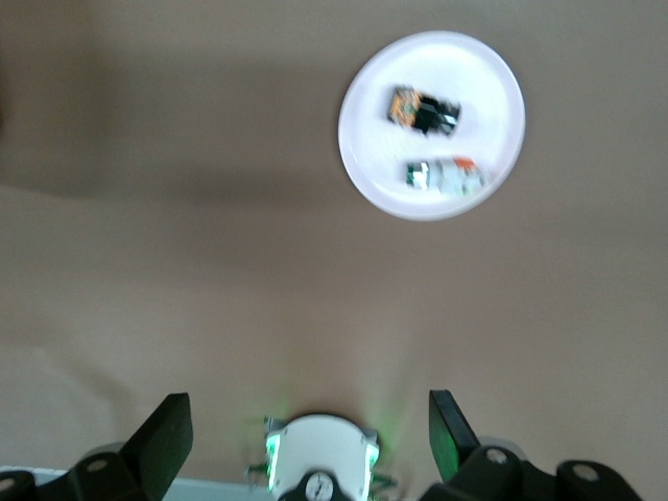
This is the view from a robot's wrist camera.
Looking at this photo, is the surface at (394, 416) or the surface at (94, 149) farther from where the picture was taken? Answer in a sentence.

Between the surface at (394, 416) and the surface at (94, 149), the more distant from the lens is the surface at (394, 416).

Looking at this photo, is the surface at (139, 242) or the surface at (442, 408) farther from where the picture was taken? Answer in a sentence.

Between the surface at (139, 242) and the surface at (442, 408), the more distant from the lens is the surface at (139, 242).

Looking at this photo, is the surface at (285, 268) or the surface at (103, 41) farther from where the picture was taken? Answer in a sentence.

Between the surface at (285, 268) and the surface at (103, 41), the more distant from the lens is the surface at (285, 268).

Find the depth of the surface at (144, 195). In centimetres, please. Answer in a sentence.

The surface at (144, 195) appears at a camera distance of 47.3 centimeters.

